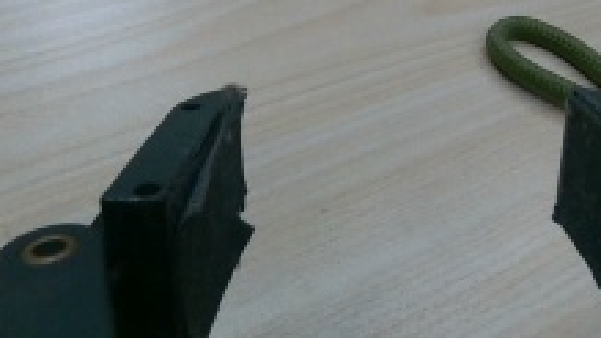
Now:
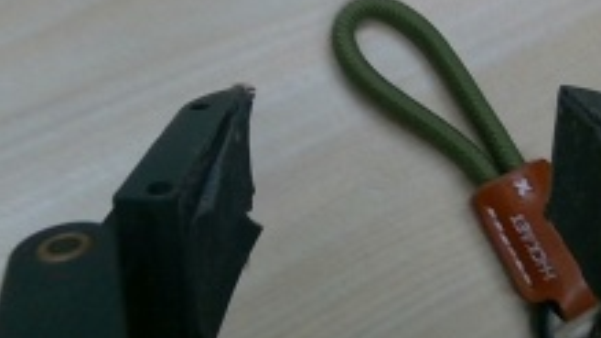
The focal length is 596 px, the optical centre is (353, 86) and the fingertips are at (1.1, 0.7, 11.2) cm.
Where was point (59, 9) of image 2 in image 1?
[252, 32]
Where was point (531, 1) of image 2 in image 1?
out of view
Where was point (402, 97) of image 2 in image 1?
[566, 89]
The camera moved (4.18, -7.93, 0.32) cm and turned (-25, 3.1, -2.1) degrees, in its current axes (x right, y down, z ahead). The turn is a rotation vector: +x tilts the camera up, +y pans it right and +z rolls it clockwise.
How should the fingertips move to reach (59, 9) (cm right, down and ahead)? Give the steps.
Same point in image 1: (252, 32)
Lens distortion: small
With the camera's turn undone = (252, 32) rotated by (25, -3.1, 2.1) degrees = (207, -268)
Parallax in y = -268 − 9 = -277 px
Pixels from centre = -268 − 86 = -354 px
Depth = (focal length × move down − pixels from centre × move ahead) / parallax = (596 × (-7.93) − (-354) × 0.32) / (-277) = (-4726.28 − (-113.28)) / (-277) = -4613 / (-277) = 16.7 cm
Right of the camera = (x − centre x) × depth / focal length = (59 − 353) × 16.7 / 596 = -8.2 cm
Down from the camera = (y − centre y) × depth / focal length = (9 − 86) × 16.7 / 596 = -2.2 cm
Offset = (right, down, depth) − fingertips = (-8.2, -2.2, 16.7) − (1.1, 0.7, 11.2) = (-9.3, -2.9, 5.5) cm
Between the fingers? no
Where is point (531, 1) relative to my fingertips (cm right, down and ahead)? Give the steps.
Same point in image 1: out of view, so can't triangulate
Estimated depth ≈ 18.8 cm
Right of the camera = (x − centre x) × depth / focal length = (531 − 353) × 18.8 / 596 = 5.6 cm
Down from the camera = (y − centre y) × depth / focal length = (1 − 86) × 18.8 / 596 = -2.7 cm
Offset = (right, down, depth) − fingertips = (5.6, -2.7, 18.8) − (1.1, 0.7, 11.2) = (4.5, -3.4, 7.6) cm
Between the fingers? no
